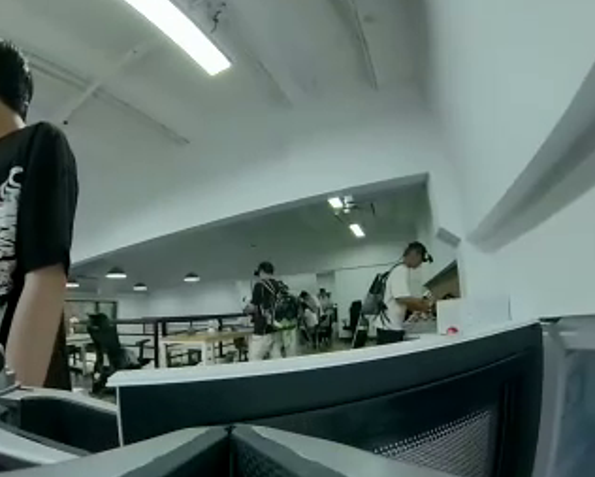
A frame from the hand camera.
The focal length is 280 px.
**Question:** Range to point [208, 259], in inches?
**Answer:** Roughly 199.2 in

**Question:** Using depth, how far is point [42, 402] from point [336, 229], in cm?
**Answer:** Roughly 520.8 cm

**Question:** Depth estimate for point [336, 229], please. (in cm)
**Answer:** Roughly 524.9 cm

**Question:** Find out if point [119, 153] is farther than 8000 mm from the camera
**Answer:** No

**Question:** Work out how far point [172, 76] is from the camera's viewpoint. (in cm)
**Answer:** Roughly 247.6 cm

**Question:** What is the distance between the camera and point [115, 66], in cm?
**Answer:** Roughly 192.5 cm

